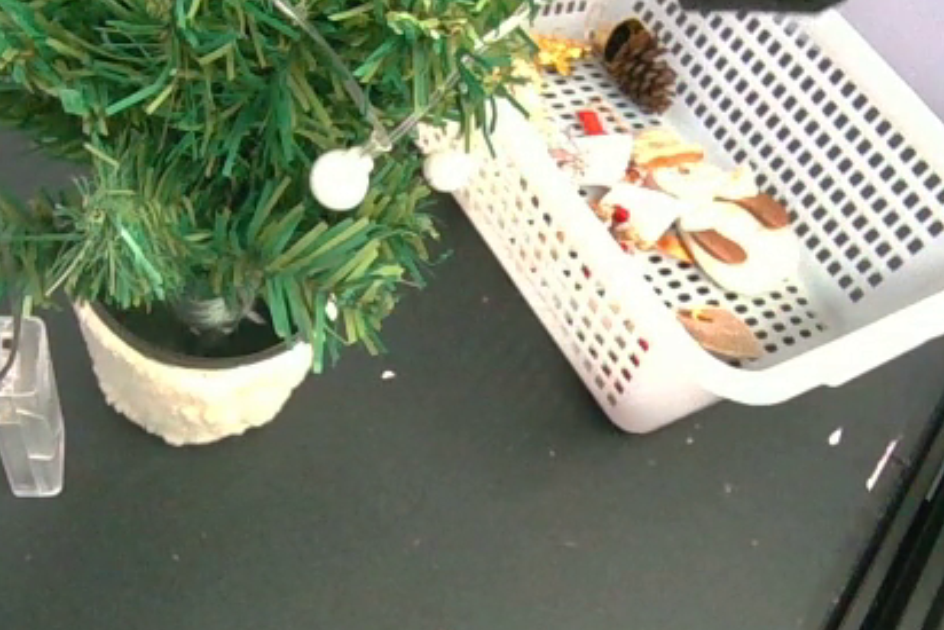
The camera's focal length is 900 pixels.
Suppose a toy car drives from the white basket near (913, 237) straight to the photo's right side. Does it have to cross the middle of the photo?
no
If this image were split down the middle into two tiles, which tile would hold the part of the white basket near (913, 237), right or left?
right
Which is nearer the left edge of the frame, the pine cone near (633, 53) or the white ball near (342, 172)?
the white ball
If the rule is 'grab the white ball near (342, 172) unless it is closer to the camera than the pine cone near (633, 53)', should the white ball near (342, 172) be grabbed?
no
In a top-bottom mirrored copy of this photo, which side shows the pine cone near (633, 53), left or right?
right
